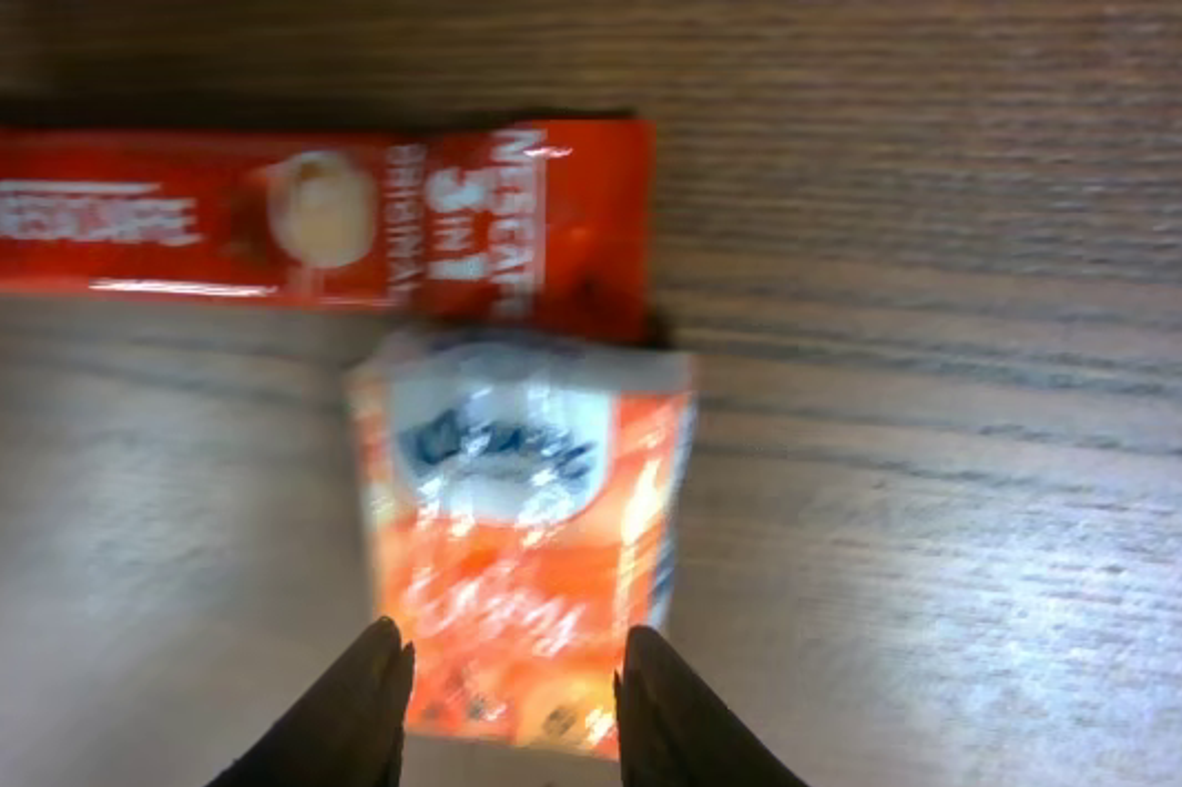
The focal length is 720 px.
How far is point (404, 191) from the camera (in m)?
0.117
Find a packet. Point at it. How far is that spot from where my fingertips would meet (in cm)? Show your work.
Where the fingertips would meet: pixel (506, 660), depth ≈ 9.5 cm
Packet: pixel (522, 424), depth ≈ 10.9 cm
Forward = object depth - fingertip depth = 10.9 - 9.5 = 1.4 cm
Right of the fingertips ≈ 0.2 cm
Down from the fingertips ≈ -3.1 cm
Distance = sqrt(forward^2 + right^2 + down^2) = sqrt(1.4^2 + 0.2^2 + (-3.1)^2) = 3.4 cm
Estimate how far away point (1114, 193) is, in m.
0.106
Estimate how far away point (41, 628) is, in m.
0.191
